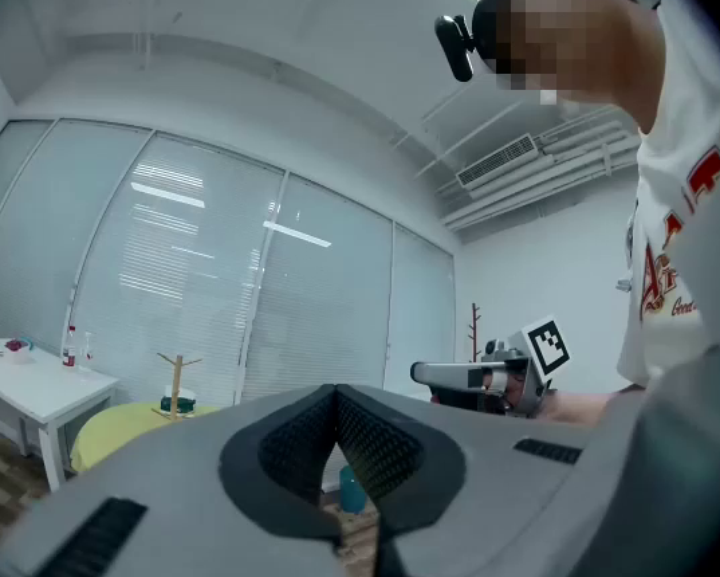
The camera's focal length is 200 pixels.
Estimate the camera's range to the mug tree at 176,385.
The depth is 0.45 meters.

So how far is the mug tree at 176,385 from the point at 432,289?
Straight line: 2.19 meters.

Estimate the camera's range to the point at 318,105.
It's about 1.70 meters away.

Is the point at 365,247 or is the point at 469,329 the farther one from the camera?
The point at 469,329 is farther.

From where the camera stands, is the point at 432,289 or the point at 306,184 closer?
The nearer one is the point at 306,184.

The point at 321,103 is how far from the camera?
It's 1.72 meters away.

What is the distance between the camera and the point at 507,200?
About 1.95 meters.

